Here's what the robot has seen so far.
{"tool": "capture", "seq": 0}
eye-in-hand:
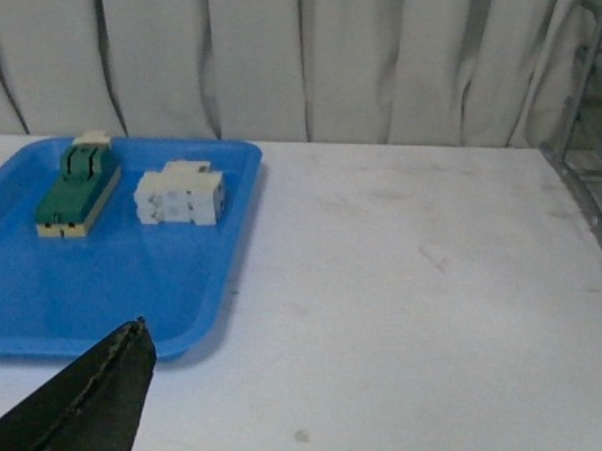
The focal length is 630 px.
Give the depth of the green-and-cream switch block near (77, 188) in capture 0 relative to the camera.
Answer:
0.606 metres.
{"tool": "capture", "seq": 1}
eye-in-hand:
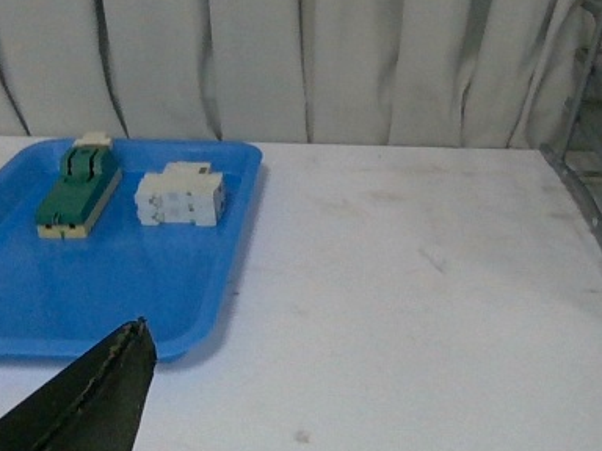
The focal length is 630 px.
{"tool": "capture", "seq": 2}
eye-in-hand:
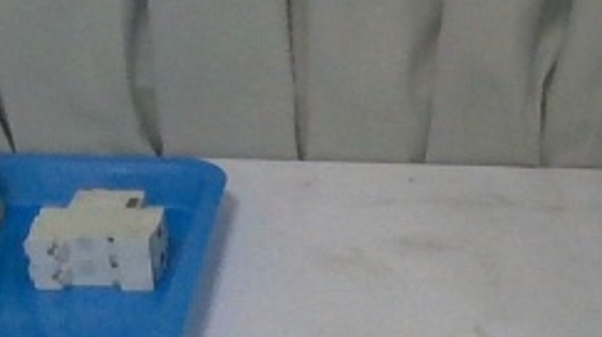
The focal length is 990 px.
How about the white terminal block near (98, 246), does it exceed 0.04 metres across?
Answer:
Yes.
